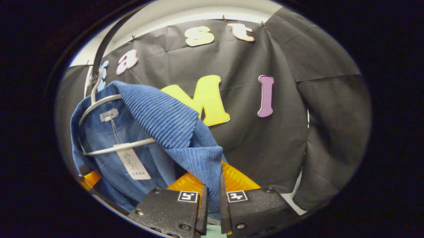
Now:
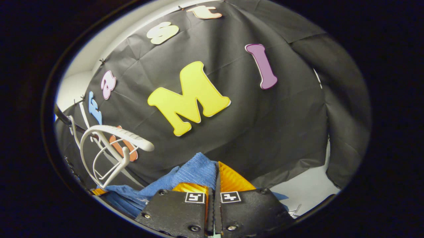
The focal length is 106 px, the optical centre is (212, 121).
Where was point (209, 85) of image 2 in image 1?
[217, 99]
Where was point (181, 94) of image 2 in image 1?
[192, 98]
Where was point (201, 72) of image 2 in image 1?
[216, 86]
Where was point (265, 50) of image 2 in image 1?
[273, 84]
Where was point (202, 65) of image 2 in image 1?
[219, 80]
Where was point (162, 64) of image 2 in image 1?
[186, 66]
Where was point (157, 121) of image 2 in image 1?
hidden
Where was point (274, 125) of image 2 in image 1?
[257, 148]
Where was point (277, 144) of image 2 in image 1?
[254, 166]
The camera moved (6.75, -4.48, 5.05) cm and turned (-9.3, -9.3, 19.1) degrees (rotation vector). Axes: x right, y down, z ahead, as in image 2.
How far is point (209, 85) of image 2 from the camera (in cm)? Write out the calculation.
Match in image 1: (217, 99)
Lens distortion: too large to triangulate
Depth by eye ≈ 44.7 cm
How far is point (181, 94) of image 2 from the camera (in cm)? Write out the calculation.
Match in image 1: (192, 98)
Lens distortion: too large to triangulate
Depth by eye ≈ 46.2 cm
